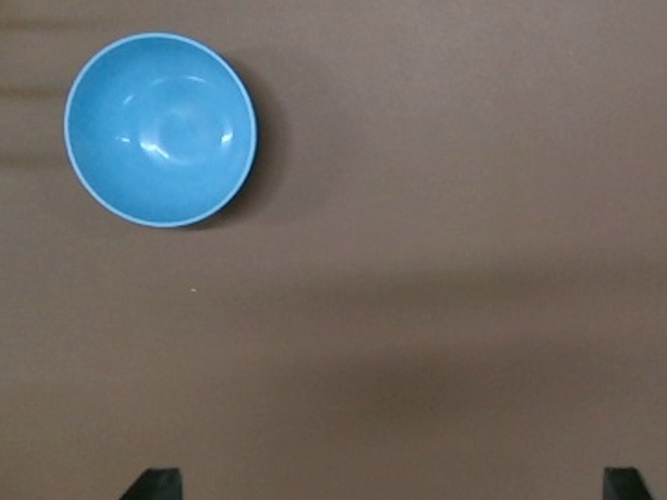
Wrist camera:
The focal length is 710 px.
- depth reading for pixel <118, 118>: 542 millimeters
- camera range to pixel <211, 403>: 593 millimeters
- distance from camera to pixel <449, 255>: 543 millimeters
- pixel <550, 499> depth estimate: 561 millimeters
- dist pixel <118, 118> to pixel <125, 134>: 13 millimeters
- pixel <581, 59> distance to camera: 503 millimeters
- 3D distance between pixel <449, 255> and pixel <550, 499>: 215 millimeters
